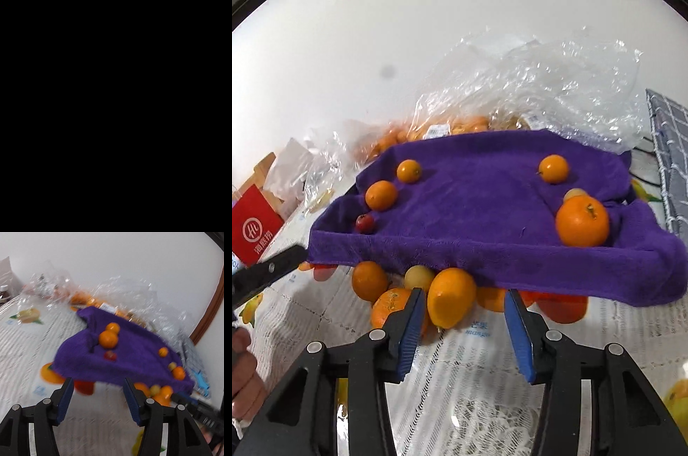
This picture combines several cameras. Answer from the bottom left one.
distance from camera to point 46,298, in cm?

The camera is 23 cm from point 46,298.

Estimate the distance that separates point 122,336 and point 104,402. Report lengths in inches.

The distance is about 8 in.

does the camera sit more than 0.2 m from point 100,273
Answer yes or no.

yes

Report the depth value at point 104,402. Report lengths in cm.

Somewhere near 14 cm.

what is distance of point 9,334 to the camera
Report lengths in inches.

Roughly 5 in.

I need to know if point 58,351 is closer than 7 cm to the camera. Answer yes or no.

no

